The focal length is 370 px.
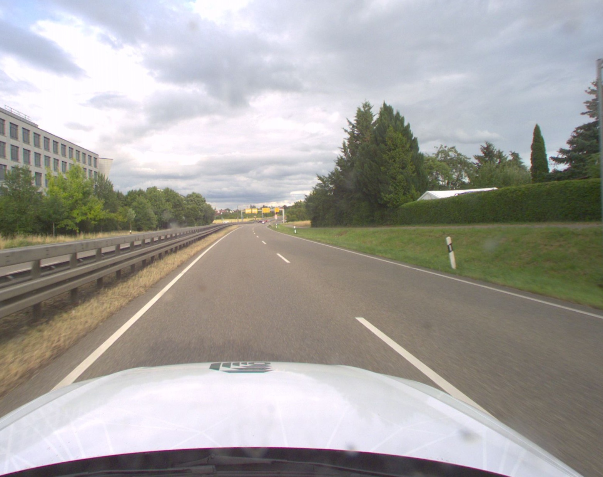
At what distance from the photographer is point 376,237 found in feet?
93.1

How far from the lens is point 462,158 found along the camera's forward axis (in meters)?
46.7

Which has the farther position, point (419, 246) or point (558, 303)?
point (419, 246)

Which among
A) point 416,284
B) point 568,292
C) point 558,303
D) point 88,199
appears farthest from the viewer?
point 88,199

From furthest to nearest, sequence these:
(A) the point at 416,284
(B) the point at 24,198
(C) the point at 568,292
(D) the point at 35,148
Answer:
(D) the point at 35,148
(B) the point at 24,198
(A) the point at 416,284
(C) the point at 568,292

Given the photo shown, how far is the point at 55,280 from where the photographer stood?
4.97 m

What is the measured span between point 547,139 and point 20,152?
68.0m

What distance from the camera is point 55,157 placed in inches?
2512

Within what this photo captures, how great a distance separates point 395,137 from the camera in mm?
37971

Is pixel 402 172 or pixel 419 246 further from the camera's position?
pixel 402 172

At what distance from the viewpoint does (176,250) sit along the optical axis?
18.3m

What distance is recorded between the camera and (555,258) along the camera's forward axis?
13420 mm

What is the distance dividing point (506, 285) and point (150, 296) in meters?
7.80

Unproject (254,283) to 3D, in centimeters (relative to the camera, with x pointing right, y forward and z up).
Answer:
(-123, 923, -109)

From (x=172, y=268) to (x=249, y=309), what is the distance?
5.98 meters

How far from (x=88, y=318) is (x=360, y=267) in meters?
8.80

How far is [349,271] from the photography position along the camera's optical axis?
1149cm

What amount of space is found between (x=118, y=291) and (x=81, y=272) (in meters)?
1.52

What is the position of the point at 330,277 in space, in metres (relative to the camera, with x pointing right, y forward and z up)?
(0.67, 10.43, -1.01)

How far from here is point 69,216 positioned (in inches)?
1830

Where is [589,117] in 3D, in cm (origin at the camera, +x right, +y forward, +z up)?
(552, 839, 238)

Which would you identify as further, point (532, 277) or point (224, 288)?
point (532, 277)

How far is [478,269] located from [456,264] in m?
0.77
